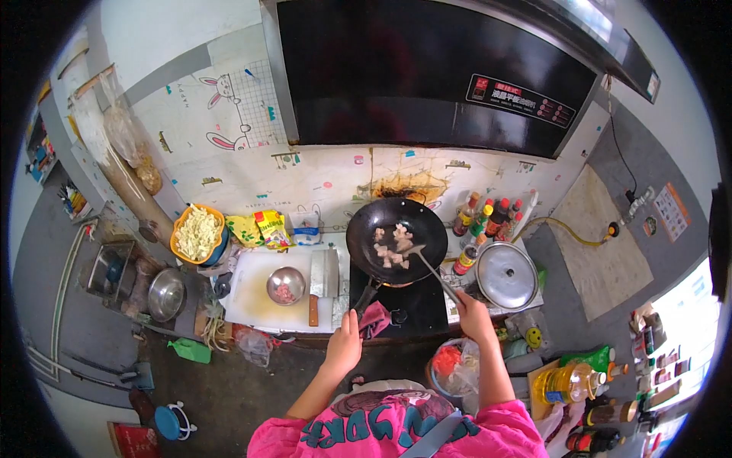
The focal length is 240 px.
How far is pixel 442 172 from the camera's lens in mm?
765

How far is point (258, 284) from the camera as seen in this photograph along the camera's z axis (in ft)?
2.79

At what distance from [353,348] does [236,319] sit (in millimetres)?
605

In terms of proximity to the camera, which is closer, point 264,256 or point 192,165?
point 192,165

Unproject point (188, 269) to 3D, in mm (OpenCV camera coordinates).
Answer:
(-1240, 190, 1254)

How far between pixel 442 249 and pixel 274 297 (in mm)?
613

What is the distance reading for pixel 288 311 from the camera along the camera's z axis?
0.80 metres

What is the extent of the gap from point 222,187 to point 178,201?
0.29m

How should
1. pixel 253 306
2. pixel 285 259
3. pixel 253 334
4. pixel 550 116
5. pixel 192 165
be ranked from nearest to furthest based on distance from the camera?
pixel 550 116 < pixel 192 165 < pixel 253 306 < pixel 285 259 < pixel 253 334

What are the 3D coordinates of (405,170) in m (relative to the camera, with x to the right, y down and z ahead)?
(0.121, -0.240, 0.757)

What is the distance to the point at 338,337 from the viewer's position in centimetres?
48.7

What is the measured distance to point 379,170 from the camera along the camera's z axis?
2.478 feet

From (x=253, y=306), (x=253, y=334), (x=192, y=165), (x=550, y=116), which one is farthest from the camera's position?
(x=253, y=334)

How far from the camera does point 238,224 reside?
85.1 centimetres

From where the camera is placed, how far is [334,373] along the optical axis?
0.42 metres

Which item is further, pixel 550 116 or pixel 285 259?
pixel 285 259

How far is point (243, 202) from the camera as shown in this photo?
0.81 metres

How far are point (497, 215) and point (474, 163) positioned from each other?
320 mm

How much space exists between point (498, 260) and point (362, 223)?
544 mm

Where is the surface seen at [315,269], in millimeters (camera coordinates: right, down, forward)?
(-210, 108, 895)

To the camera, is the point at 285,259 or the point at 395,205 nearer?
the point at 395,205

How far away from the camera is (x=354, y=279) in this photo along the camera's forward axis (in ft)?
2.65

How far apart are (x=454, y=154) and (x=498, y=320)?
972 mm
